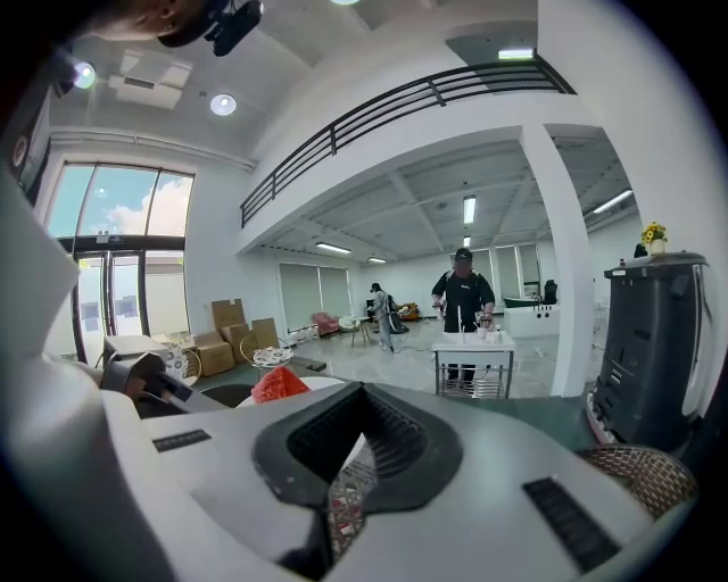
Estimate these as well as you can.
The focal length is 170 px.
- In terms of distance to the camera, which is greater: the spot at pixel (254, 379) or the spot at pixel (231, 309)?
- The spot at pixel (231, 309)
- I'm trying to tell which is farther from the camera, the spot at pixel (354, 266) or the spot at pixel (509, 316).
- The spot at pixel (354, 266)
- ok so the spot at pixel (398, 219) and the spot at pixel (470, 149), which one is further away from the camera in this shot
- The spot at pixel (398, 219)
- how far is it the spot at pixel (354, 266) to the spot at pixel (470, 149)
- 17.5ft
